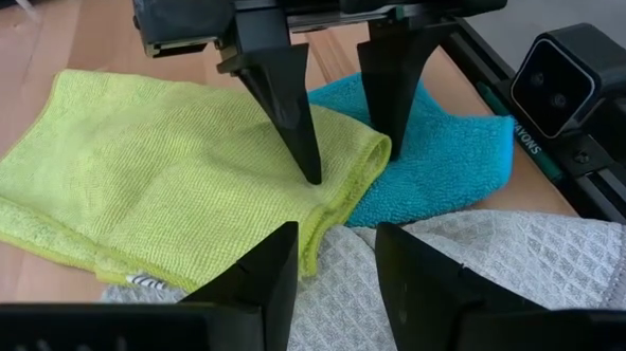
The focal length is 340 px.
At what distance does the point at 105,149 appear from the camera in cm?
19.4

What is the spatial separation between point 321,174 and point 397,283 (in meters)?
0.100

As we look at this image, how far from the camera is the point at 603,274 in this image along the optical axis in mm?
139

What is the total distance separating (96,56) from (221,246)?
1.032 feet

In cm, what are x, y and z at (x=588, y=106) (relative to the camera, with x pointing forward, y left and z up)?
(16.8, -13.4, 3.4)

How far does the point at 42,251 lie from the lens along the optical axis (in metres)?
0.216

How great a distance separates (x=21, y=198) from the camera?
244mm

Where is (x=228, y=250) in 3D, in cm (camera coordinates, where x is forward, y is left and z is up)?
(14.0, 3.5, -3.1)

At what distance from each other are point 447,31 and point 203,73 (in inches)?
8.19

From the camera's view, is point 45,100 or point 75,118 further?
point 45,100

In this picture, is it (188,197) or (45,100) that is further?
(45,100)

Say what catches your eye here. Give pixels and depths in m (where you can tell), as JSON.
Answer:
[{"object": "light grey towel", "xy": [496, 273]}, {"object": "teal blue towel", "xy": [444, 155], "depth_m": 0.193}]

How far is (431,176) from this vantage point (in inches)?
7.49

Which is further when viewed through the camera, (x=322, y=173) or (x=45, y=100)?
(x=45, y=100)

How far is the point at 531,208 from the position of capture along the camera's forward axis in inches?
7.43

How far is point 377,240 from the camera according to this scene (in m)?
0.100

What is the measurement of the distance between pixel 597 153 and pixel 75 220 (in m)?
0.308

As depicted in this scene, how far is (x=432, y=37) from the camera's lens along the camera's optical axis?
172 millimetres
